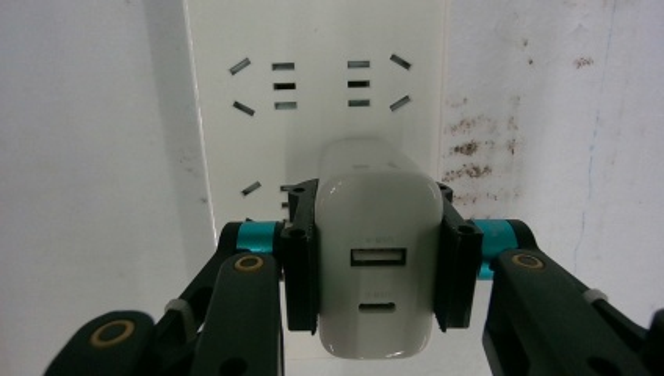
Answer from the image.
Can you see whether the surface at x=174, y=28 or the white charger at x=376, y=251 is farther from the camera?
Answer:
The surface at x=174, y=28.
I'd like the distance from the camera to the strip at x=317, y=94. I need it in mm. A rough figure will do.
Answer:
116mm.
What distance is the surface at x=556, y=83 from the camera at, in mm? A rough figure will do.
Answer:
147mm.
